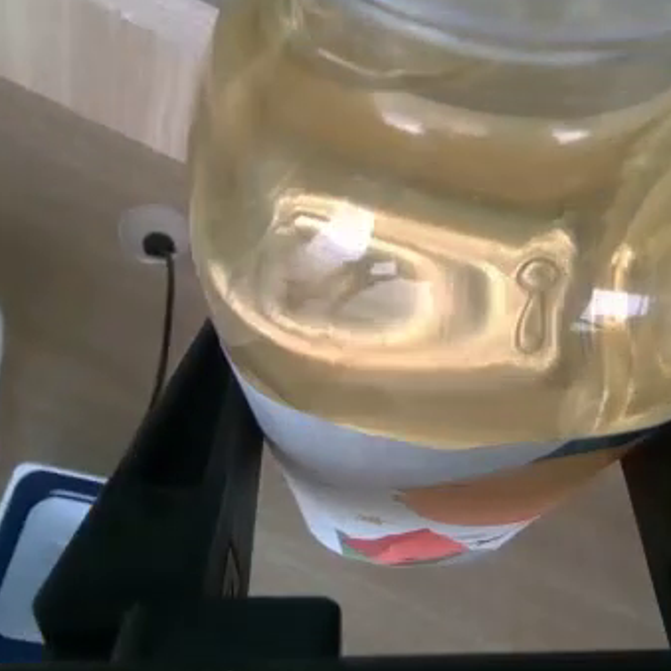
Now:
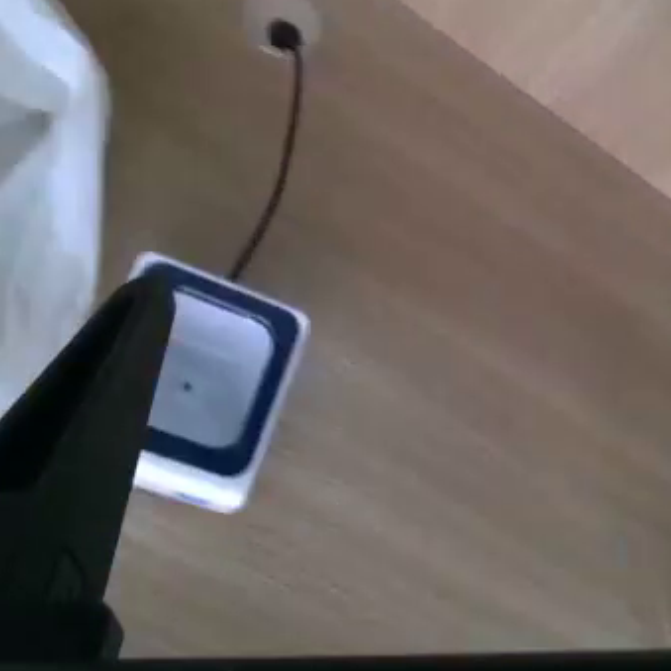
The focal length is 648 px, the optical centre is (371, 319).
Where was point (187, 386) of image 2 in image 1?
hidden
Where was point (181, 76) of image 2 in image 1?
[64, 296]
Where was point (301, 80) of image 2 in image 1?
[174, 279]
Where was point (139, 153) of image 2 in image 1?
[28, 370]
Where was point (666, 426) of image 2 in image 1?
[560, 537]
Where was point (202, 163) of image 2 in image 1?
[89, 370]
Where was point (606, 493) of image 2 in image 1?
[515, 615]
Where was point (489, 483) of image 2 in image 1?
[398, 627]
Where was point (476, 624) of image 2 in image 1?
out of view
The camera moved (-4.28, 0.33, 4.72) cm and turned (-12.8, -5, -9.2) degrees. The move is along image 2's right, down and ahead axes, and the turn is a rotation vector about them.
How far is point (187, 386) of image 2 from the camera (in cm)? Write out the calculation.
Match in image 1: hidden, so can't triangulate
Depth ≈ 34.7 cm
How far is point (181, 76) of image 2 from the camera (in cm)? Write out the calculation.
Match in image 1: (64, 296)
Lens distortion: small
Corrected for the turn = (64, 296) rotated by (12.8, 5, 9.2) degrees = (139, 106)
Disparity in x = 139 - 181 = -42 px
Pixels from centre = 139 - 371 = -232 px
Depth = (focal length × move right - pixels from centre × move ahead) / disparity = (648 × (-4.28) - (-232) × 4.72) / (-42) = (-2773.44 - (-1095.04)) / (-42) = -1678.4 / (-42) = 40.0 cm
